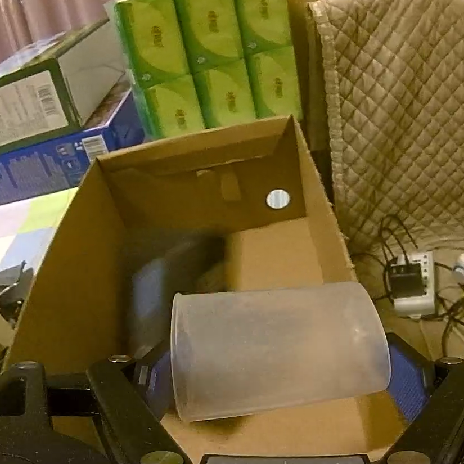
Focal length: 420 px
measured distance the open brown cardboard box at [195, 210] to the translucent plastic cup at [277, 348] = 35.6 cm
longest extent of the translucent plastic cup at [277, 348] = 6.4 cm
the open brown cardboard box at [195, 210] vs the translucent plastic cup at [277, 348] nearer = the translucent plastic cup
